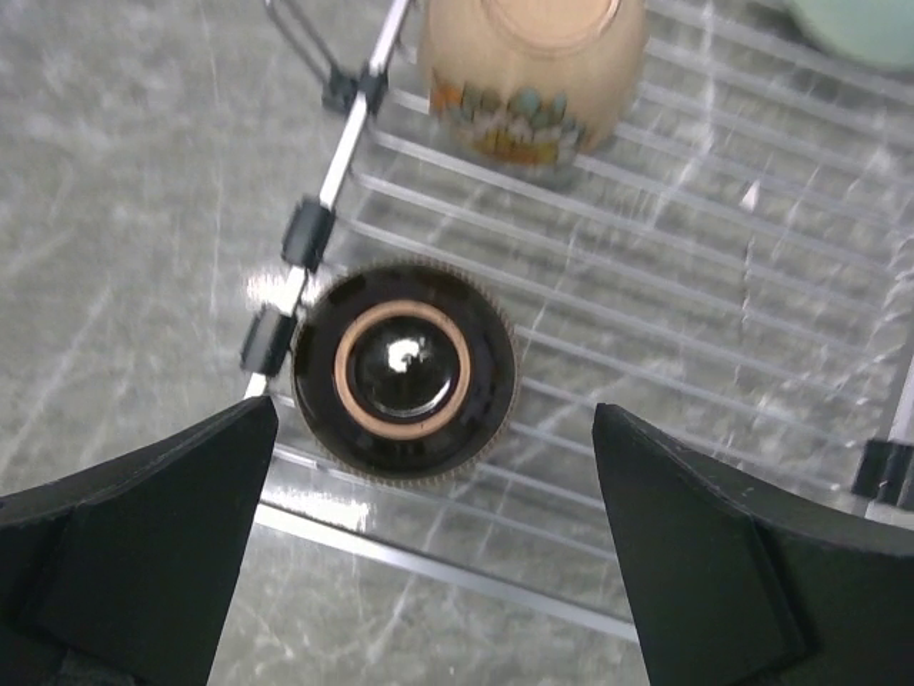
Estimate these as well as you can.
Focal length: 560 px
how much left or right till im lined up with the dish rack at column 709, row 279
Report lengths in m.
Right 0.156 m
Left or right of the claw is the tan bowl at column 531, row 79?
Right
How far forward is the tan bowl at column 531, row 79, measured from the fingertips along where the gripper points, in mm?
155 mm
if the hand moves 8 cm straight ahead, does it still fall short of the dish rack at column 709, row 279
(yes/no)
Yes
